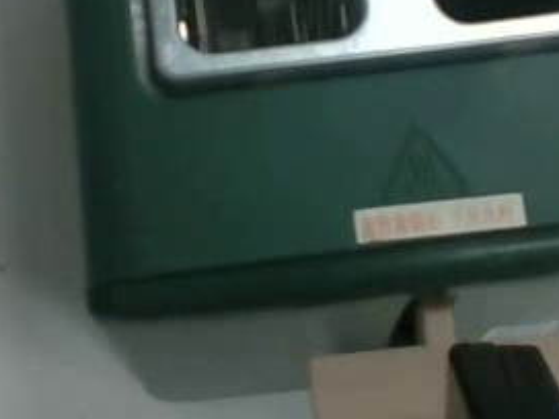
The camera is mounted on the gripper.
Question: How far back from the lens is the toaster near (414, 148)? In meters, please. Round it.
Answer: 0.24

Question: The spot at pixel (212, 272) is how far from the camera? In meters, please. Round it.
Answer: 0.23

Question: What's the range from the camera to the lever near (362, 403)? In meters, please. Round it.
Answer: 0.24

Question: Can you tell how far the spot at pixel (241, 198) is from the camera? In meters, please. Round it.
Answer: 0.24

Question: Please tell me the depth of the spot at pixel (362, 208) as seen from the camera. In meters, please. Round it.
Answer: 0.24

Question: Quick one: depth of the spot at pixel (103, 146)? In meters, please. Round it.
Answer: 0.24

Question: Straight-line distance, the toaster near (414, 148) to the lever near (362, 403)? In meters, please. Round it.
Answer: 0.05

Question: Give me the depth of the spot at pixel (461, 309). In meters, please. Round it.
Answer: 0.26

